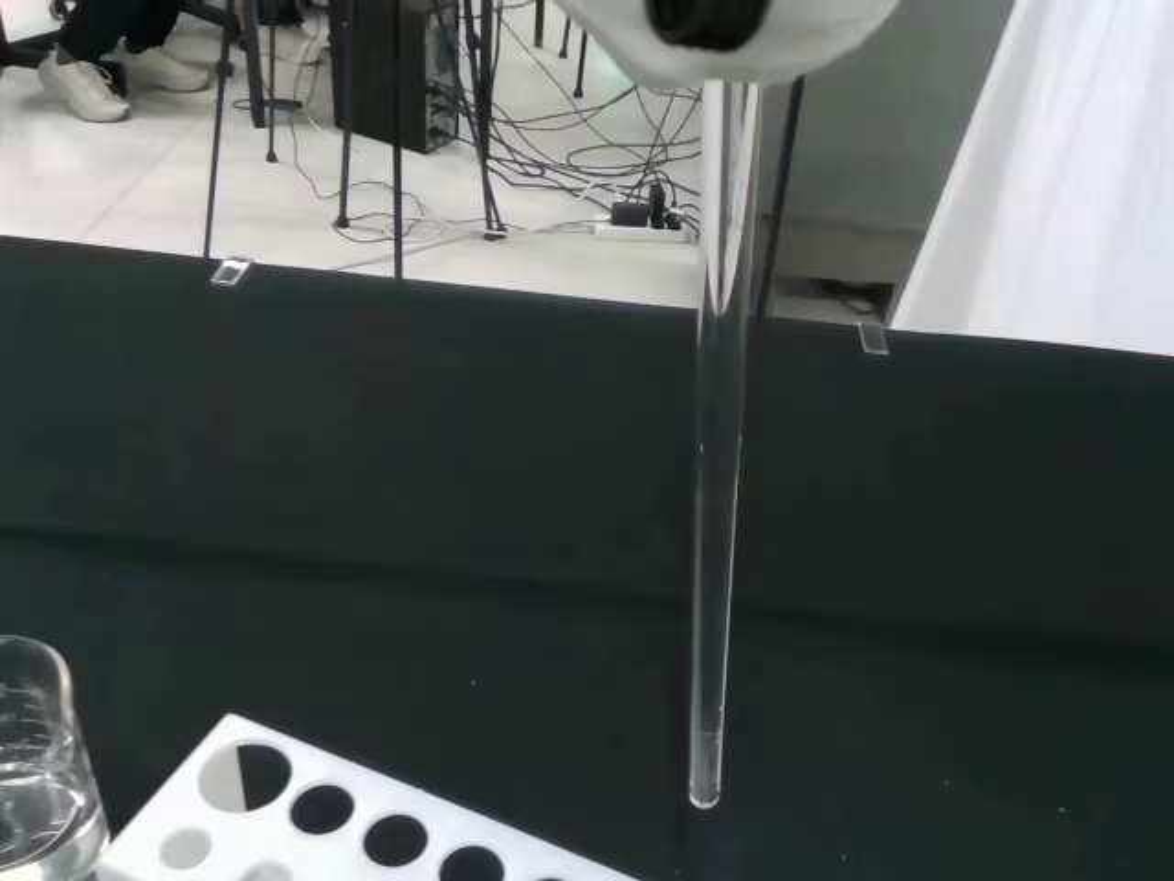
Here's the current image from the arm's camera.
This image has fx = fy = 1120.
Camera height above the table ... 42.0 centimetres.
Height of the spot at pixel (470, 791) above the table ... 0.0 centimetres.
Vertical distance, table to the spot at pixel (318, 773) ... 8.8 centimetres.
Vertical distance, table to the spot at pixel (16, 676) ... 7.8 centimetres.
